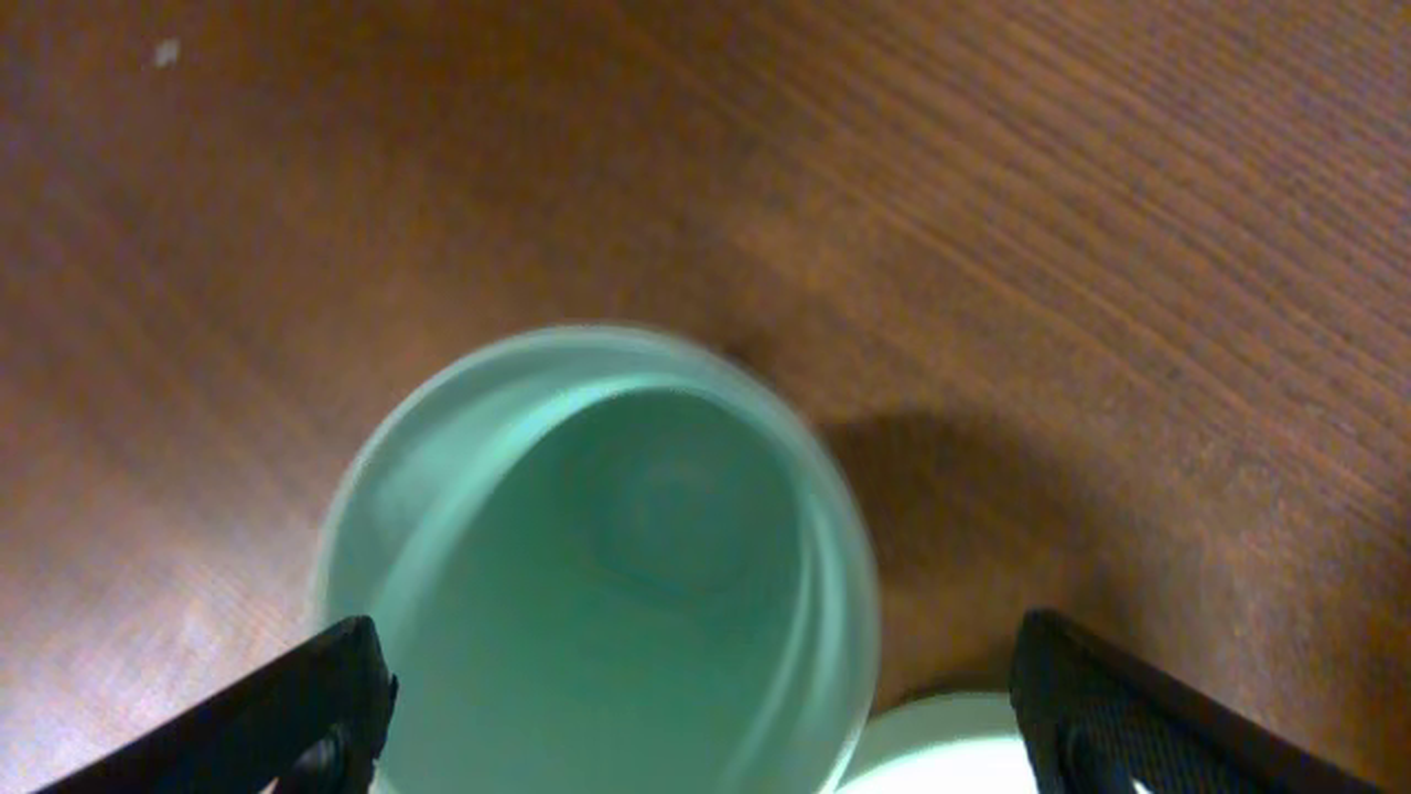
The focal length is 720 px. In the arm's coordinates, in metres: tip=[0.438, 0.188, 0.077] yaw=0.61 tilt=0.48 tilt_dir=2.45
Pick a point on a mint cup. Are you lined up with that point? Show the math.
Mint cup: at (600, 554)
Spot straight below the gripper: (749, 540)
Gap right in the picture ≈ -0.036 m
Gap up in the picture ≈ -0.004 m
Picture right, in the arm's axes = (cos(yaw), sin(yaw)) = (cos(0.61), sin(0.61)) = (0.820, 0.573)
Picture up, in the arm's axes = (-sin(yaw), cos(yaw)) = (-0.573, 0.820)
Move = gap right * picture right + gap up * picture up = -0.036 * (0.820, 0.573) + (-0.004) * (-0.573, 0.820) = (-0.027, -0.024) m
Goal = tip + move = (0.438, 0.188) + (-0.027, -0.024) = (0.411, 0.164) m
Distance to move = sqrt((-0.027)^2 + (-0.024)^2) = 0.036 m
Lined up (within 0.02 m)? 0.036 >= 0.02, so no
